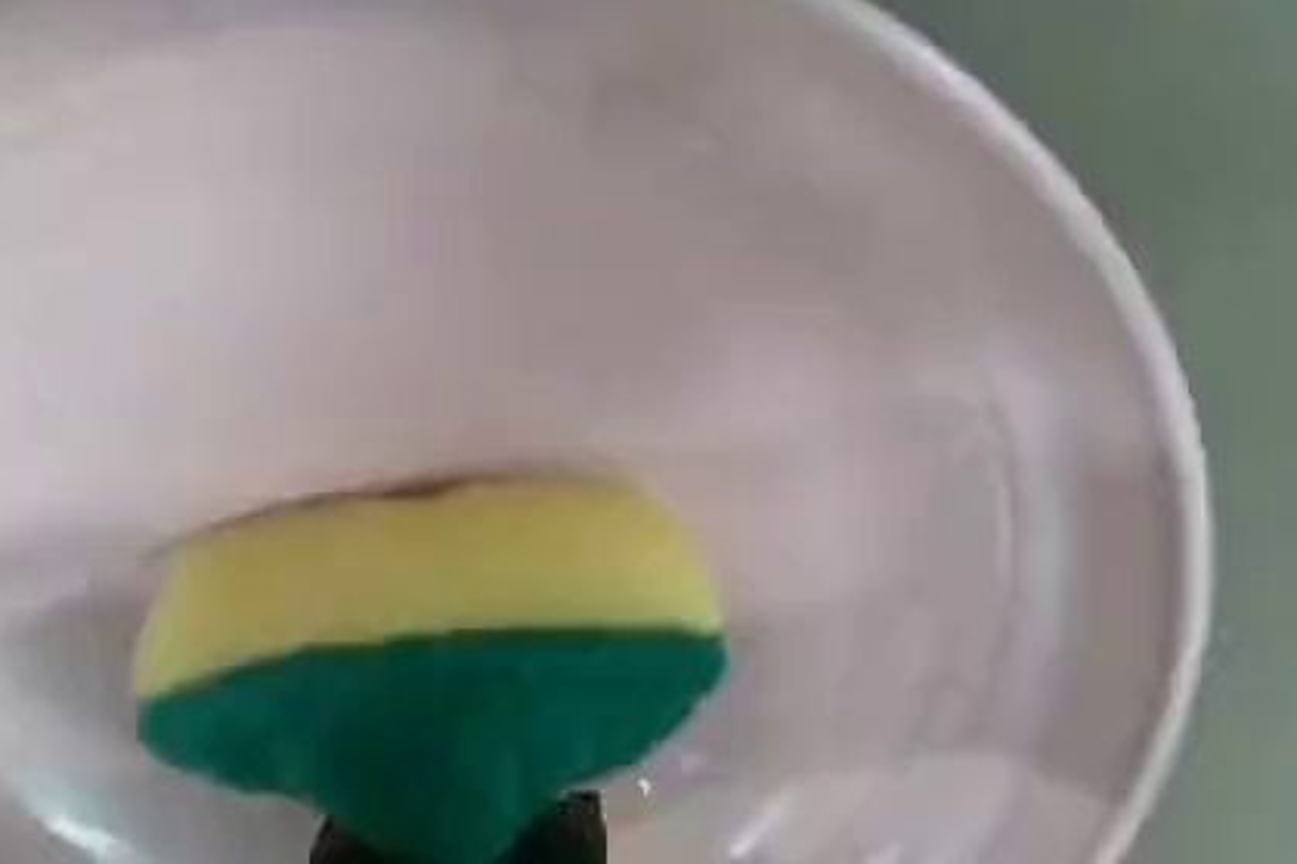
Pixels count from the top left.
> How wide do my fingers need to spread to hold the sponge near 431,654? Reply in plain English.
About 5.9 centimeters across.
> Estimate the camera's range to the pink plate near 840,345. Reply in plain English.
Roughly 13.9 centimeters.
